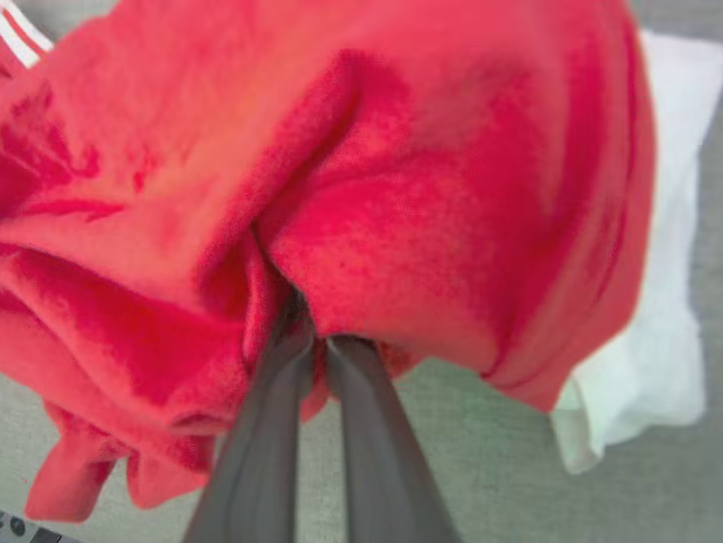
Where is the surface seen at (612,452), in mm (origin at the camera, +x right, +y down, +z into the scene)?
(82, 60, 128)

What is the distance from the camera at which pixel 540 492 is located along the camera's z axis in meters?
0.13

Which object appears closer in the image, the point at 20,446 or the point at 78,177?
the point at 78,177

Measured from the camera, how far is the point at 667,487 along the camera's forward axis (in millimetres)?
126

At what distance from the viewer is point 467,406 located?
5.16 inches

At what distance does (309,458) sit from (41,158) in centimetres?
15.4

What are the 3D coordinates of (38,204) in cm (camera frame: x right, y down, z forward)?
(-13.0, -2.7, 13.2)

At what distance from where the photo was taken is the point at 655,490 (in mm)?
126

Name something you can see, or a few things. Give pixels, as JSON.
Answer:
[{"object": "garment", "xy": [361, 151]}]

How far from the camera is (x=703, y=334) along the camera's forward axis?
0.12 m

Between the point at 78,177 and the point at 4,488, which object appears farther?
the point at 4,488

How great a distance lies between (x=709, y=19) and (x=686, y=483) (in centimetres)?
14.9

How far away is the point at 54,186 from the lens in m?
0.13

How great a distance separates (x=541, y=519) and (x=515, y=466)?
0.02 metres

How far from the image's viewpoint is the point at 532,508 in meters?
0.13

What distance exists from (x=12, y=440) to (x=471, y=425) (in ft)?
0.68

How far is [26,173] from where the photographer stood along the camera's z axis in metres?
0.12
